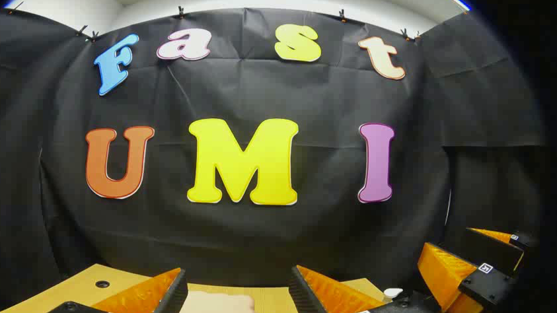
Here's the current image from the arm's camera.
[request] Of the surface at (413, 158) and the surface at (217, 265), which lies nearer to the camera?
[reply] surface at (217, 265)
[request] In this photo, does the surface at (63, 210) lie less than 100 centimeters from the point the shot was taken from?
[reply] yes
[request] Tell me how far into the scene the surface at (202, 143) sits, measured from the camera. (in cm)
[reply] 56.9
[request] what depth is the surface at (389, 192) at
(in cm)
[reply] 63.4
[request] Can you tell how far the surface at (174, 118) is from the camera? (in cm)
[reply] 57.5
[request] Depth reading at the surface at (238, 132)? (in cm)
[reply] 59.1
